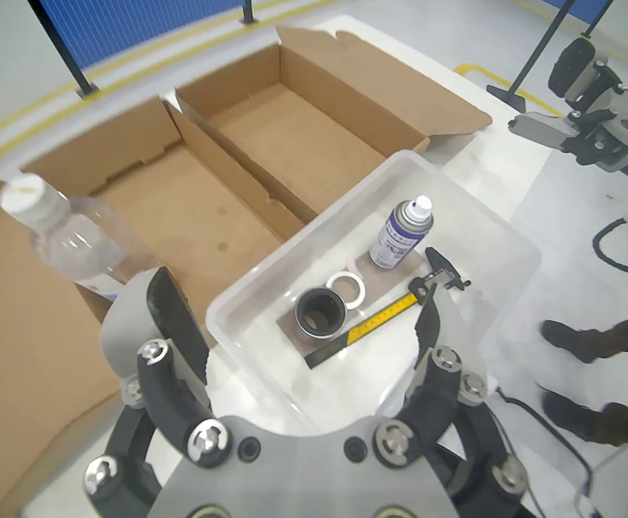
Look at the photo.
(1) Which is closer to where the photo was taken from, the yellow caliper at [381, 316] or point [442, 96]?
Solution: The yellow caliper at [381, 316].
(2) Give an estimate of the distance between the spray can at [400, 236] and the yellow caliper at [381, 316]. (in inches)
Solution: 4.0 in.
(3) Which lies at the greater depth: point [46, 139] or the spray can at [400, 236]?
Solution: Point [46, 139].
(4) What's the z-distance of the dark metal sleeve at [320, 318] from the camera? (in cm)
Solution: 26.9 cm.
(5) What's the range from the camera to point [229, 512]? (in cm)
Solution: 4.5 cm.
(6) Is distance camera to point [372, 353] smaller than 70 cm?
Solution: Yes.
